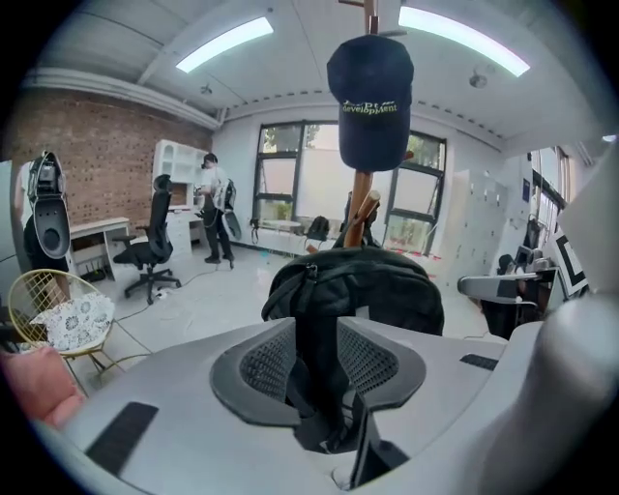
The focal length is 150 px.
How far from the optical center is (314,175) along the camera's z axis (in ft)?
8.043

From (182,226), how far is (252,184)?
4.804 ft

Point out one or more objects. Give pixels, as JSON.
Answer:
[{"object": "black strap", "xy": [314, 372]}]

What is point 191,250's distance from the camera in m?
2.107

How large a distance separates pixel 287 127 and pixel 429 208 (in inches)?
118.10

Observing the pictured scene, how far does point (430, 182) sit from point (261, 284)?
309.0 centimetres

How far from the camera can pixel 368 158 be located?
215 mm

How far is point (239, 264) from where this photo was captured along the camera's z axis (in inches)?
81.36

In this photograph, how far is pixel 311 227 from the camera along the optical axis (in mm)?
2505

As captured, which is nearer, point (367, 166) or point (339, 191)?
point (367, 166)

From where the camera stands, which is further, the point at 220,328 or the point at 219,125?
the point at 219,125

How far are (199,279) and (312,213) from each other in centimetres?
203.9

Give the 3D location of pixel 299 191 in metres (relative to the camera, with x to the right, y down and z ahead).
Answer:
(-0.256, -1.013, 2.578)

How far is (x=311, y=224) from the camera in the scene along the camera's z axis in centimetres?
253.4

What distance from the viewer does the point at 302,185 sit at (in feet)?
8.328

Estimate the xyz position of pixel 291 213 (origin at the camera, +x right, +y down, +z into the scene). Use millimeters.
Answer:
(-401, -629, 2648)

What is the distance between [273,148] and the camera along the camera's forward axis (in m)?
2.478

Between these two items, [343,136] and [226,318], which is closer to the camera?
[343,136]
